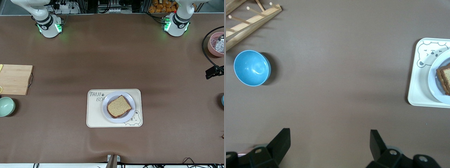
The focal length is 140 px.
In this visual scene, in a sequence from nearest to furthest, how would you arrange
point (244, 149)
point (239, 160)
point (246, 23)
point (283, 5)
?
1. point (239, 160)
2. point (246, 23)
3. point (283, 5)
4. point (244, 149)

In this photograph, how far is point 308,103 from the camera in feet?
1.90

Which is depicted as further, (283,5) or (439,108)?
(439,108)

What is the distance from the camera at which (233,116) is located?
0.60 metres

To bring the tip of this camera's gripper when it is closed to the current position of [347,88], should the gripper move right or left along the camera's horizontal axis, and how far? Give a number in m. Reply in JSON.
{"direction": "right", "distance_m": 0.044}

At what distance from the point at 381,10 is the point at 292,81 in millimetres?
443

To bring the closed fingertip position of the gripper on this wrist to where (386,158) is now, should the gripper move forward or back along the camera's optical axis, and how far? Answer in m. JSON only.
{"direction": "back", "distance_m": 0.065}

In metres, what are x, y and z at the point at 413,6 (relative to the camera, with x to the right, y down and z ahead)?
(0.276, -0.293, 0.496)

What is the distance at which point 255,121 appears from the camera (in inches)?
23.66

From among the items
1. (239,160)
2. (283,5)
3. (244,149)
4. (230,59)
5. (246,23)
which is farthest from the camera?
(244,149)

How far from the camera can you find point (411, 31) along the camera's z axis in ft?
1.68

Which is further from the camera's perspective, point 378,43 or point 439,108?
point 439,108

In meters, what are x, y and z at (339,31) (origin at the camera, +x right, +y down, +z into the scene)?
(0.002, -0.209, 0.521)

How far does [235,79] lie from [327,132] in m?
0.46

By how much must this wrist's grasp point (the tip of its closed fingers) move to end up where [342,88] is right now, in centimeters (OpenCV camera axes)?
(2.5, -5.2, 39.6)

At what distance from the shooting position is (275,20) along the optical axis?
52.2cm

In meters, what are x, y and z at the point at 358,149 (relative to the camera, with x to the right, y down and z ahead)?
(0.089, 0.288, 0.608)

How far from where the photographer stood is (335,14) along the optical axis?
1.675 ft

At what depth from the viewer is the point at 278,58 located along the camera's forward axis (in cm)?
54.8

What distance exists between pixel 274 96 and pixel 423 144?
679 mm

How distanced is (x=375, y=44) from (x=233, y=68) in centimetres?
59.1

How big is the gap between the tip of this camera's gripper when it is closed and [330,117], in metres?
0.43

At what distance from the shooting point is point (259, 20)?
1.626ft

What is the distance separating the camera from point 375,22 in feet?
1.68

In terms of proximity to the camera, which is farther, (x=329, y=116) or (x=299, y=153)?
(x=299, y=153)

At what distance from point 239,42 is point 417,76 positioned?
0.73 metres

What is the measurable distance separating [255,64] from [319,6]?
1.104 feet
